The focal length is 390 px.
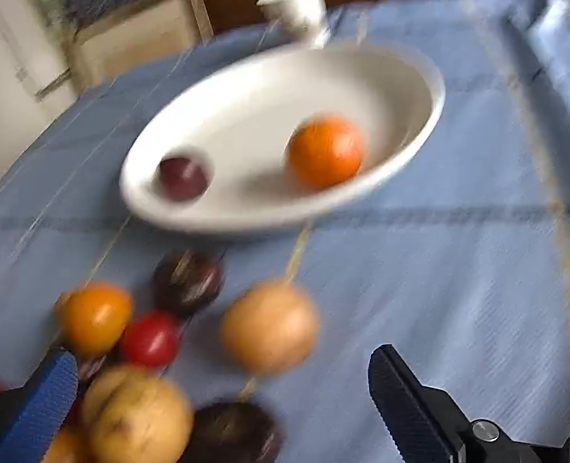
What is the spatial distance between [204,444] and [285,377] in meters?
0.05

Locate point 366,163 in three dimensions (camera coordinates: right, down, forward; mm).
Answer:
(56, -46, 260)

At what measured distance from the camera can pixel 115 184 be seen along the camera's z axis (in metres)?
0.36

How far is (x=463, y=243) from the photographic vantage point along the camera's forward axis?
20.0cm

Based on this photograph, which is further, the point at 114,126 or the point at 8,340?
the point at 114,126

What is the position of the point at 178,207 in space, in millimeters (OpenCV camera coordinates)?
(-76, -18, 271)

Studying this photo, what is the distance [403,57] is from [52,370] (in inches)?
12.83

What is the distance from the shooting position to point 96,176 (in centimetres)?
39.4

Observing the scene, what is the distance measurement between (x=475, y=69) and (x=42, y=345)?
441 millimetres

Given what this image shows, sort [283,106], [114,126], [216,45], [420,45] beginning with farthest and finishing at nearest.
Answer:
[216,45] → [114,126] → [420,45] → [283,106]

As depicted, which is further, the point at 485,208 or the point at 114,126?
the point at 114,126

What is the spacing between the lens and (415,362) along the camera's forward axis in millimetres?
163

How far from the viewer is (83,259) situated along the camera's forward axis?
0.960ft

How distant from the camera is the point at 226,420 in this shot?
148 mm

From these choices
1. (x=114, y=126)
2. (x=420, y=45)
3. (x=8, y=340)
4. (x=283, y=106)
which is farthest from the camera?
(x=114, y=126)

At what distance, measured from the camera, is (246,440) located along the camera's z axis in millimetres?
140

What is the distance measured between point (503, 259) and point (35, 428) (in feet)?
0.69

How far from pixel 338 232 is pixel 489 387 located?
0.12m

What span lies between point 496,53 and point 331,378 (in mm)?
362

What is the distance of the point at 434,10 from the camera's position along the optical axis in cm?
44.7

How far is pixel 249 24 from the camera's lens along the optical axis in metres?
1.24

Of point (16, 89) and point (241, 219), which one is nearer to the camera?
point (241, 219)

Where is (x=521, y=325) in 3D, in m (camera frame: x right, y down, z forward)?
(0.114, 0.042, 0.156)
